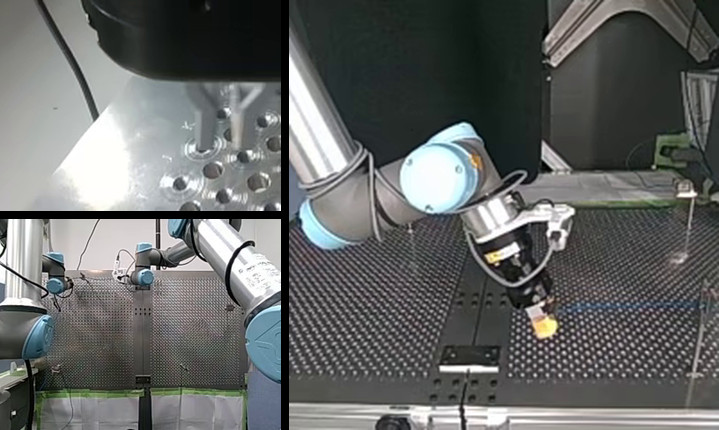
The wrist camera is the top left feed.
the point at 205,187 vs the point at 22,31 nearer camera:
the point at 205,187
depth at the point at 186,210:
17.6 cm
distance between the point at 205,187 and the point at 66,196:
6.2 cm
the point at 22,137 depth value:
136.6 cm
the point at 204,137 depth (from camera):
19.2 cm
